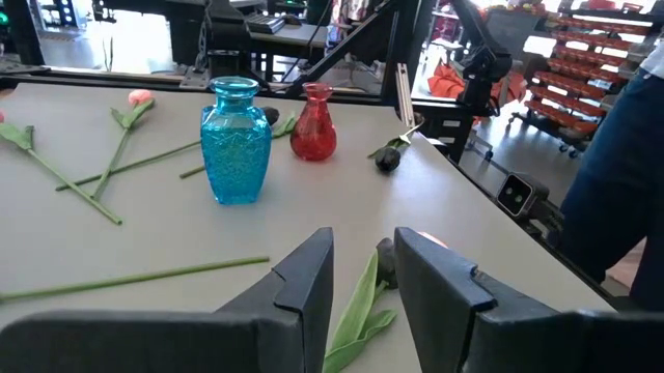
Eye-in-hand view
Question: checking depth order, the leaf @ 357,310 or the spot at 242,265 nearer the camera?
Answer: It looks like the leaf @ 357,310 is nearer.

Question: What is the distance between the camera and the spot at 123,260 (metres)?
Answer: About 0.279 metres.

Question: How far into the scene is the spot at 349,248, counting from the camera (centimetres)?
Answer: I'd estimate 33.3 centimetres.

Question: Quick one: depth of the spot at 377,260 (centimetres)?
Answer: Estimated at 27.2 centimetres.

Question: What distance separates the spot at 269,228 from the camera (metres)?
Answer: Somewhere near 0.345 metres.

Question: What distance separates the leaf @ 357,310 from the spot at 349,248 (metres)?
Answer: Best guess: 0.092 metres.

